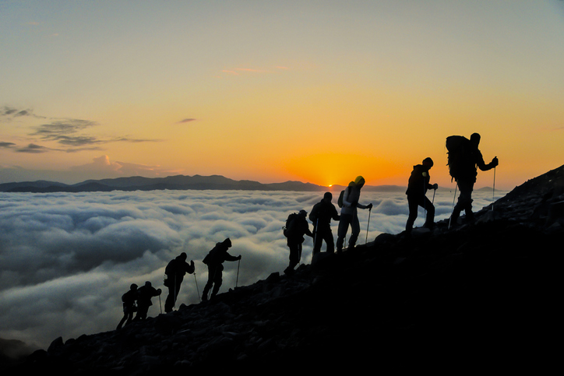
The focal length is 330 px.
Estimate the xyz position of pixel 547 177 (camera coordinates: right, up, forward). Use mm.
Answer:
(11934, 456, 14789)

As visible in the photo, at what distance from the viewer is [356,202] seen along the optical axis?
11172 mm

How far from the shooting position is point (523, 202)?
494 inches

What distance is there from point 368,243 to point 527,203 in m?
5.90

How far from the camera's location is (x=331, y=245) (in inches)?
475

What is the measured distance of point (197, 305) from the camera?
46.3 ft

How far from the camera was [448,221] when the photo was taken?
42.9 ft

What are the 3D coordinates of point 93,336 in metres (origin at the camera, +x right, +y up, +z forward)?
(-7.96, -6.27, 13.85)

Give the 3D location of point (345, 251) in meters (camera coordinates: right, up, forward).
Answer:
(2.25, -2.23, 11.63)

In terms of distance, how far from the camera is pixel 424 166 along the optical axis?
33.4 feet

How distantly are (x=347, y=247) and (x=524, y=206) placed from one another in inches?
255

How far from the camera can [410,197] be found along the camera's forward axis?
10.1 m

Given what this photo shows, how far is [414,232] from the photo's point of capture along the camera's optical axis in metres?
11.6

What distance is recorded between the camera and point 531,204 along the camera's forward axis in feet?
38.4
